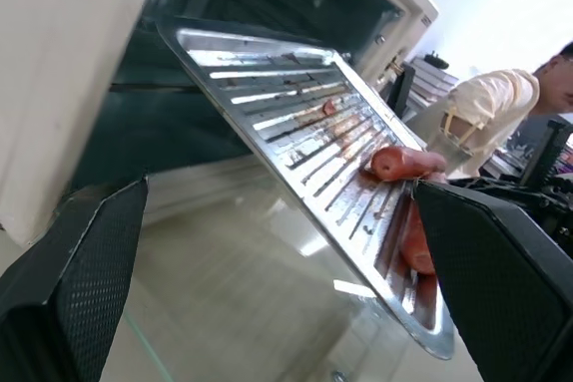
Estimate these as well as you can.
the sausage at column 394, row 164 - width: 0.018 m.
